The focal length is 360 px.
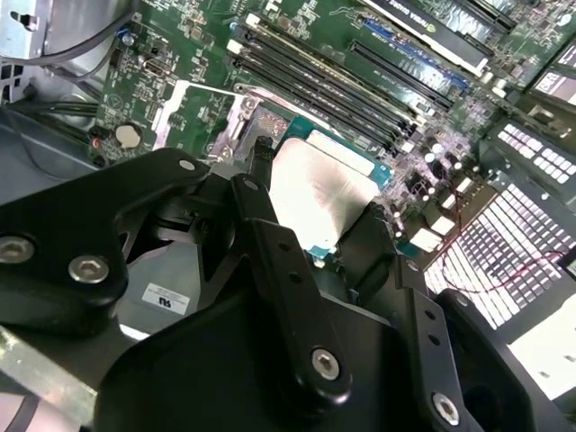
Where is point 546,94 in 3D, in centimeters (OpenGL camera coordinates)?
(17.8, 8.2, -24.1)

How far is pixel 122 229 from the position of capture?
81 mm

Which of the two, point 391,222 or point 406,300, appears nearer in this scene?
point 406,300

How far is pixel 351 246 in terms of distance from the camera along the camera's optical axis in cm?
14.9

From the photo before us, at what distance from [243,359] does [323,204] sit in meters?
0.092

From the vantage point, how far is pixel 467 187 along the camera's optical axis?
294mm

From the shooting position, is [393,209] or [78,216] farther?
[393,209]

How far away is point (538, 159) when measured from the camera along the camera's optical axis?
0.226 meters

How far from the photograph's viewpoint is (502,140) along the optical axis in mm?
265

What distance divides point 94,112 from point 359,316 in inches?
11.87

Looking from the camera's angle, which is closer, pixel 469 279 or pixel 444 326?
pixel 444 326

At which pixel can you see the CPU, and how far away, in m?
(324, 193), 0.144 m

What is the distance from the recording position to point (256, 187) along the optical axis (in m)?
0.109

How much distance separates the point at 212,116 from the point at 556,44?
10.12 inches

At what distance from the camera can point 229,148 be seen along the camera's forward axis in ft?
0.972

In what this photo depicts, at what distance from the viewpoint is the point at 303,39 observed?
10.06 inches

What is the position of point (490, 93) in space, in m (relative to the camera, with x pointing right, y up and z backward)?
(0.121, 0.072, -0.209)

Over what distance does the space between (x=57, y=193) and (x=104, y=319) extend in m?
0.029
